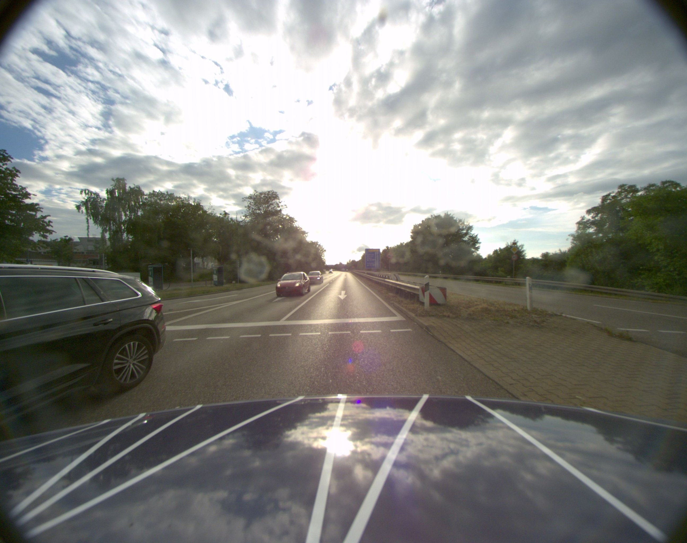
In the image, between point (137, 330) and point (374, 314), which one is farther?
point (374, 314)

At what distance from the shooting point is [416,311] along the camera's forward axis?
795cm

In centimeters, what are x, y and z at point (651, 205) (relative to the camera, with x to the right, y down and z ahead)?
(1612, -362, 1269)

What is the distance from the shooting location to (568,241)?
65.4 ft

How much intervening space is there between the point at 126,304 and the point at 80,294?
2.28 ft

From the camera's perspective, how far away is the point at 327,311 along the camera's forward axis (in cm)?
952

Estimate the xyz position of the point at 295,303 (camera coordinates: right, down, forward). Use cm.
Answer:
(-252, 147, 1220)

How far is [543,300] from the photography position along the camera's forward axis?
12858mm

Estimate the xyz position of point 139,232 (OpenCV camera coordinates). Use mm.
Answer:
(-26963, -5413, 31644)

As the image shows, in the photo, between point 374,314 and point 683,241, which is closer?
point 374,314

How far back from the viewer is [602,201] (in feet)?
91.5

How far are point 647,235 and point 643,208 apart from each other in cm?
150

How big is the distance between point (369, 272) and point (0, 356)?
1112 inches

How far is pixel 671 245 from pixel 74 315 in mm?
22810

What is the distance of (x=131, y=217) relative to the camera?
107 ft

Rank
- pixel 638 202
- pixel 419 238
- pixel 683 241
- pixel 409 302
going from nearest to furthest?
pixel 409 302, pixel 683 241, pixel 638 202, pixel 419 238

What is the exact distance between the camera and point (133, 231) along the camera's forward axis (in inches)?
1250

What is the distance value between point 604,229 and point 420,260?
109 ft

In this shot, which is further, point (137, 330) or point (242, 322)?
point (242, 322)

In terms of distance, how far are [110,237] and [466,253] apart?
58.7 meters

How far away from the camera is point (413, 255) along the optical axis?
56.9m

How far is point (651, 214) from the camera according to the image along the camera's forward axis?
13207 mm

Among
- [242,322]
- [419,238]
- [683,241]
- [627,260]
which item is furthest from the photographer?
[419,238]
